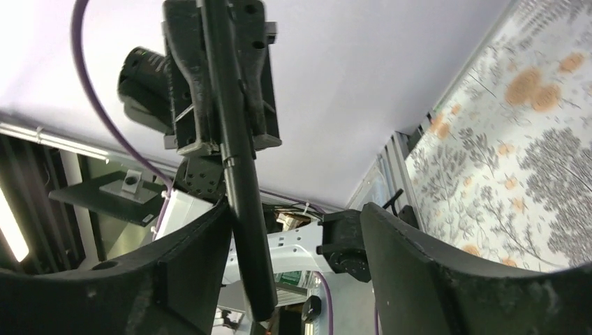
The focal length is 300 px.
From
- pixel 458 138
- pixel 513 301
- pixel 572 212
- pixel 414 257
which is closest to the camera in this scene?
pixel 513 301

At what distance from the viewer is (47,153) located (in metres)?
2.754

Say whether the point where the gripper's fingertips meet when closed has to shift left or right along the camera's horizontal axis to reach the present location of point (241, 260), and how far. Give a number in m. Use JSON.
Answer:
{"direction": "left", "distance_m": 0.022}

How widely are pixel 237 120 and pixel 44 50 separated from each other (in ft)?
2.395

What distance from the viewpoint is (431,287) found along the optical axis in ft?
0.231

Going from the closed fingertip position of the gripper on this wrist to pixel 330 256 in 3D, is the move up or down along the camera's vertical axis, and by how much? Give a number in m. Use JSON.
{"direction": "down", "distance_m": 0.099}

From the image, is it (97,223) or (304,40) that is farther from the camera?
(97,223)

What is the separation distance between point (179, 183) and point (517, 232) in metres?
0.364

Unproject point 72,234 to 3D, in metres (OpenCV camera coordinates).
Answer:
(-2.665, 0.744, 3.511)

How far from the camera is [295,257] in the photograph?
43.6 cm

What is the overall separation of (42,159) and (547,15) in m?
3.532

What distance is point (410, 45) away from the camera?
0.549 meters

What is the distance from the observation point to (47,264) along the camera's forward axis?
10.634 ft

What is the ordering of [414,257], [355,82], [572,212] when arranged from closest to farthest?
1. [414,257]
2. [572,212]
3. [355,82]

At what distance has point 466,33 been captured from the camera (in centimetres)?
52.6

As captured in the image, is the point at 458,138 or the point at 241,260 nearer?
the point at 241,260

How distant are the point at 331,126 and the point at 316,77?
123mm

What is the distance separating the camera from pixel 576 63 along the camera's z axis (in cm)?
30.1

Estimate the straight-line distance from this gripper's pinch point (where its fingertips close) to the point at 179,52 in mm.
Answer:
112

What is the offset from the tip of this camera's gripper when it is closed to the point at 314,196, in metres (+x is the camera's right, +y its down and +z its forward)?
(0.044, 0.052, 0.686)

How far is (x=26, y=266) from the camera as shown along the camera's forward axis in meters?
2.929

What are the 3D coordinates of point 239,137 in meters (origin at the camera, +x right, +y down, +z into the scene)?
(-0.025, -0.014, 0.124)

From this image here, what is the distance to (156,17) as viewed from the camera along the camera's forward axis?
0.546m

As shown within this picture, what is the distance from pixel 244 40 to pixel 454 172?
1.213 ft

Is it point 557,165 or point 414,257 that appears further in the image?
point 557,165

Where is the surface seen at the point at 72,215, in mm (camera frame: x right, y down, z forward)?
(-2583, 506, 3404)

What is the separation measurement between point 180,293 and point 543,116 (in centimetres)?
39.0
